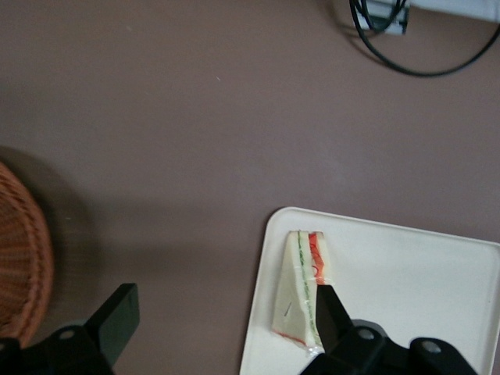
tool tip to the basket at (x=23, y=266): 13.0 inches
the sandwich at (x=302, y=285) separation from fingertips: 8.4 inches
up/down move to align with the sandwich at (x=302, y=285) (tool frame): down by 3.5 inches
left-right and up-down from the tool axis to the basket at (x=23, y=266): left by 10.3 inches, down by 2.7 inches
